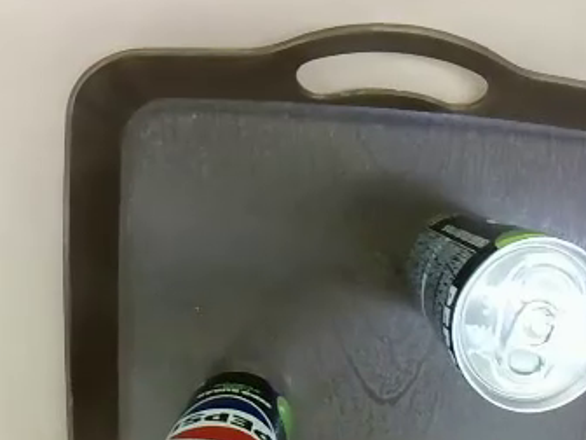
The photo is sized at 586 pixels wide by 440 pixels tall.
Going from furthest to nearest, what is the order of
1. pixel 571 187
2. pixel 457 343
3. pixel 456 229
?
pixel 571 187 → pixel 456 229 → pixel 457 343

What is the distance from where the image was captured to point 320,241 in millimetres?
295

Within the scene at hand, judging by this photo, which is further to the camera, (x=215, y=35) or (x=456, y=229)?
(x=215, y=35)

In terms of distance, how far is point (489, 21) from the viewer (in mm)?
285

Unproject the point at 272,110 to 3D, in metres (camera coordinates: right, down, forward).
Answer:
(-0.009, -0.051, 0.291)

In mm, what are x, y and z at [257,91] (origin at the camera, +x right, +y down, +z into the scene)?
(-16, -59, 286)

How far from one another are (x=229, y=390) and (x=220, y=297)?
4.8cm

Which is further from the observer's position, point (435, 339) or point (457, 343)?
point (435, 339)

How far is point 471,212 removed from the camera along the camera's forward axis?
29.0 cm

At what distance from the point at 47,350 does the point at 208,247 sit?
10.3 centimetres

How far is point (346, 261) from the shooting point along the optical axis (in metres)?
0.29

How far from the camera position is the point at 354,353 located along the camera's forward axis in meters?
0.30

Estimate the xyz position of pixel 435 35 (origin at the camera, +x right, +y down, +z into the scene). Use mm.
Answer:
(60, -78, 255)

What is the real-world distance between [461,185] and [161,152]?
0.14 m

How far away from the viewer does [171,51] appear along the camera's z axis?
269 mm

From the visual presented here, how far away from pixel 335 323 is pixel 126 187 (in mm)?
120

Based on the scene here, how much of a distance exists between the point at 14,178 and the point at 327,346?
17.8cm

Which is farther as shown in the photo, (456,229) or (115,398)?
(115,398)

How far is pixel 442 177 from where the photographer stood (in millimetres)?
290

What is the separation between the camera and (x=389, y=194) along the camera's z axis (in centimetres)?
29.1

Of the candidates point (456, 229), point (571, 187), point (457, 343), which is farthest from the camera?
point (571, 187)

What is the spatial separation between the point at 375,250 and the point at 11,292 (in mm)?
187

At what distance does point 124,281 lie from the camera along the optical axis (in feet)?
0.99
